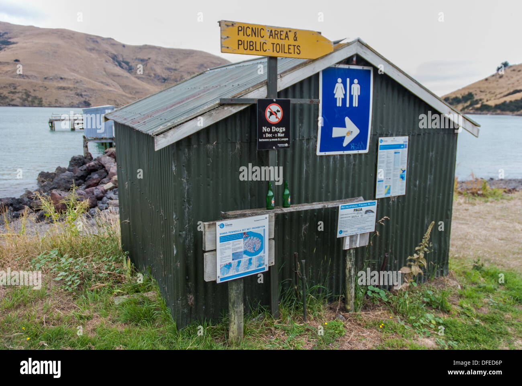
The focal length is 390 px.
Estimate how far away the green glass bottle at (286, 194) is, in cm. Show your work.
Edges: (286, 180), (286, 207)
True size ~ 37.4 cm
Size in pixels = 207 - 180 = 27 px
Distance from the camera = focal length * true size / size in pixels = 390 * 37.4 / 27 = 540.2 cm
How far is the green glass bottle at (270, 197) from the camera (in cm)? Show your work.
Edges: (270, 181), (270, 209)
True size ~ 36.6 cm
Size in pixels = 209 - 181 = 28 px
Distance from the camera = focal length * true size / size in pixels = 390 * 36.6 / 28 = 509.8 cm
